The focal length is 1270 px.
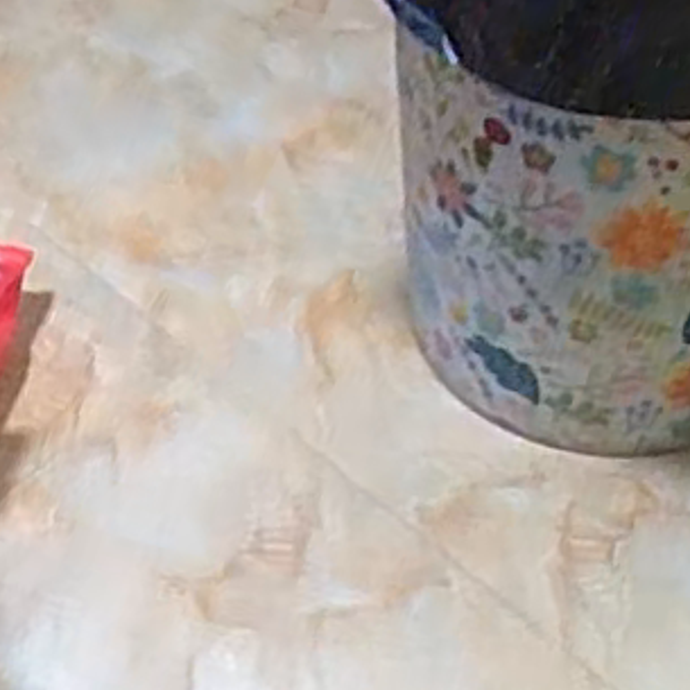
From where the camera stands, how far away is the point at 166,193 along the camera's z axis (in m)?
0.69

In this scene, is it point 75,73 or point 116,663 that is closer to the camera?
point 116,663

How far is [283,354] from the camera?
61.0cm

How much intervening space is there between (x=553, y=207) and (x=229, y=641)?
21.0 centimetres

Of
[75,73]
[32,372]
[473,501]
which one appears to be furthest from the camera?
[75,73]

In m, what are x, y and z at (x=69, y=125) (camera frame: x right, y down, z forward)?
(-0.162, -0.129, 0.747)

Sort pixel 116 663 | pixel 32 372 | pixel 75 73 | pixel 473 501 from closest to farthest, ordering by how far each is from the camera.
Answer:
1. pixel 116 663
2. pixel 473 501
3. pixel 32 372
4. pixel 75 73

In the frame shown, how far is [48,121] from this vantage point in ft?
2.45

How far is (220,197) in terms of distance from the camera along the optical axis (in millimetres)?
691

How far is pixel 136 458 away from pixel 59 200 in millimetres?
189

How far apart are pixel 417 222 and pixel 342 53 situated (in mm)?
295

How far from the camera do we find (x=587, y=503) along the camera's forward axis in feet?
1.76

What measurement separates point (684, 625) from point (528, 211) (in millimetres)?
173

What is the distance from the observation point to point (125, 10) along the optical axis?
83.8 centimetres

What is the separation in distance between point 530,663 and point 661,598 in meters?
0.06

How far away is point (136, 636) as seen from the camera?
504 mm

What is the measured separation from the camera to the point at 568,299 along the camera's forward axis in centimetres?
49.3

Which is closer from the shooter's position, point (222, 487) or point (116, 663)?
point (116, 663)

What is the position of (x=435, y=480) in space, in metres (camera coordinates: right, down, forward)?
(0.039, 0.059, 0.552)

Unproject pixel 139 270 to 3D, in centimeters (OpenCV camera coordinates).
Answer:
(-10.5, -3.8, 65.0)

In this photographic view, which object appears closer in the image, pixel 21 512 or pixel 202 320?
pixel 21 512

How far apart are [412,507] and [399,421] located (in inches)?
1.81

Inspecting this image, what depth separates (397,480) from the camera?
55.2 cm
